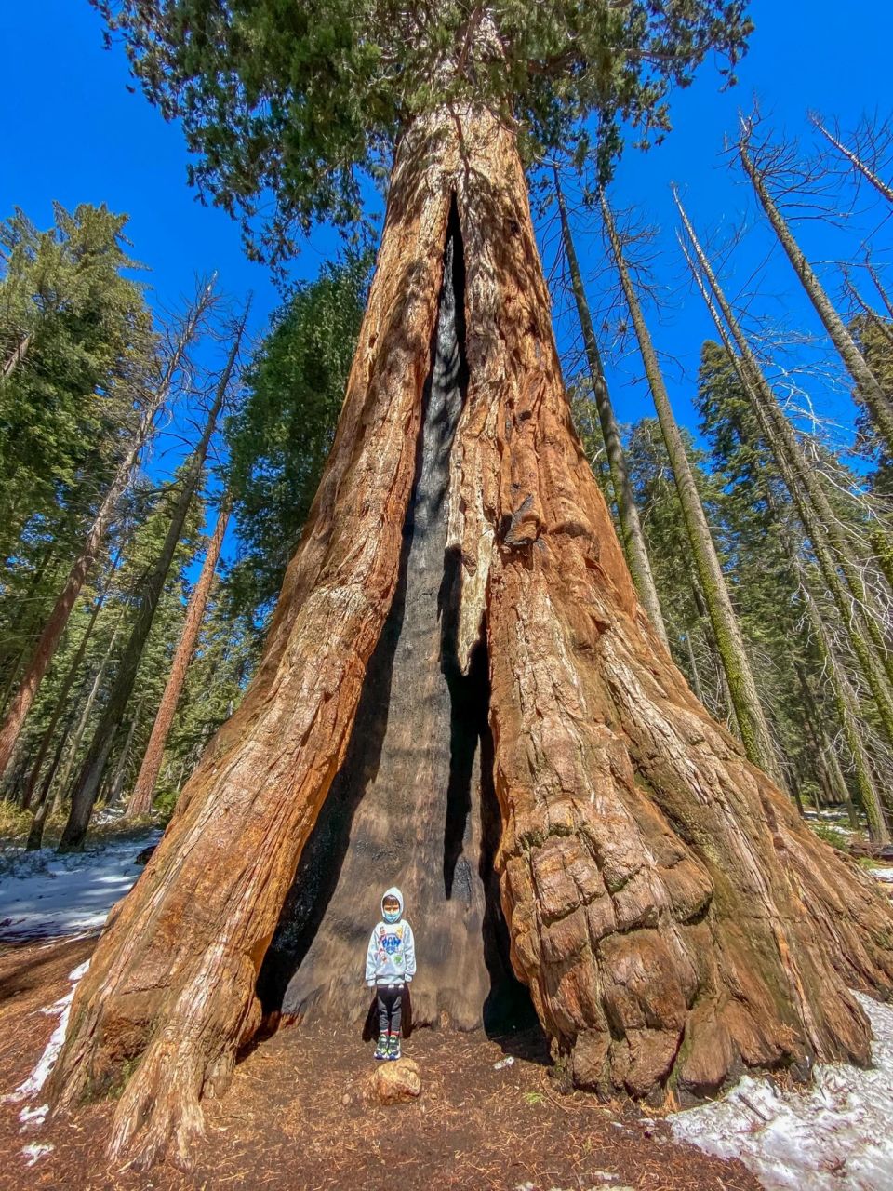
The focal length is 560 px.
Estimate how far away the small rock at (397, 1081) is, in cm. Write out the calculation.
Edge pixels: (366, 1088), (421, 1088)
Actual size: about 29.7 cm
Size in the image = 421 - 366 = 55 px
Distance from the camera = focal length * actual size / size in the image = 560 * 29.7 / 55 = 302.4 cm
